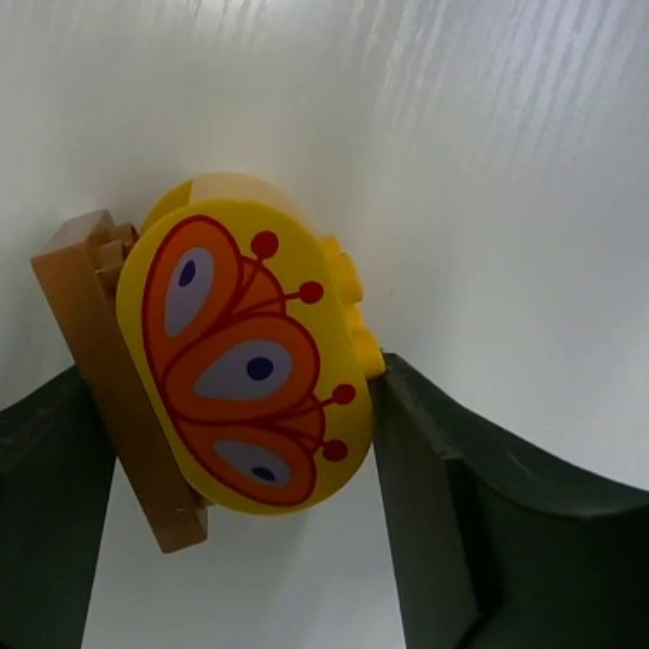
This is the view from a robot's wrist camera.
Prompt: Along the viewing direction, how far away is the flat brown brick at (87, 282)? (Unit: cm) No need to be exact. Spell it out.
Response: eleven centimetres

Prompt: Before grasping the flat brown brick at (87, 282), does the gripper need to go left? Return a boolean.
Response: true

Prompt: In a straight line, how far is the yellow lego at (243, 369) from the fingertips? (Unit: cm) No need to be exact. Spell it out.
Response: three centimetres

